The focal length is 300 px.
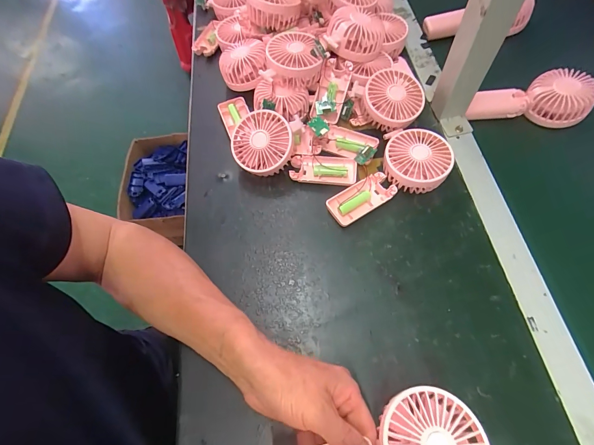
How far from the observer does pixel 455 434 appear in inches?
9.97

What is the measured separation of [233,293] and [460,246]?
0.294 m

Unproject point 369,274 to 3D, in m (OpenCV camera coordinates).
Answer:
(0.090, 0.065, 0.380)

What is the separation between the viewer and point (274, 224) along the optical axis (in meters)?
0.422

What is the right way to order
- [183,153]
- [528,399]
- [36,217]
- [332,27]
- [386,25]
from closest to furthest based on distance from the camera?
1. [36,217]
2. [528,399]
3. [332,27]
4. [386,25]
5. [183,153]

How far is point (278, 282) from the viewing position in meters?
0.385

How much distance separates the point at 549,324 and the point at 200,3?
0.821 metres

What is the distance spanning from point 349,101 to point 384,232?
20.8 cm

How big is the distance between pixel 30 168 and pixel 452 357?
475 millimetres

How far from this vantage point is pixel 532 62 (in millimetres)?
615

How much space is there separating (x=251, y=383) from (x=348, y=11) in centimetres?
52.1

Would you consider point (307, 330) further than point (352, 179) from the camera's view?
No

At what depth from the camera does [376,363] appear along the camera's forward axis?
339mm

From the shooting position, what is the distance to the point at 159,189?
106.1 centimetres

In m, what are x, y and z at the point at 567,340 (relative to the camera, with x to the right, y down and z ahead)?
(0.297, 0.129, 0.331)

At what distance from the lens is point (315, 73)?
0.459 metres

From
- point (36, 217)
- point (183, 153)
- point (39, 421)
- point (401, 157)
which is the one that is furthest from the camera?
point (183, 153)

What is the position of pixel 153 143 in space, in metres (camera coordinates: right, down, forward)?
(-0.538, -0.295, 1.143)

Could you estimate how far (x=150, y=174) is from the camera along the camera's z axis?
3.533ft

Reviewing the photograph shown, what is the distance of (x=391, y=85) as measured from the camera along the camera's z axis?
0.439 metres

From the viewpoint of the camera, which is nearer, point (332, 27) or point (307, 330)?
point (307, 330)

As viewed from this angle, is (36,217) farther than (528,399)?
No

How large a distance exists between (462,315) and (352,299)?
0.419ft
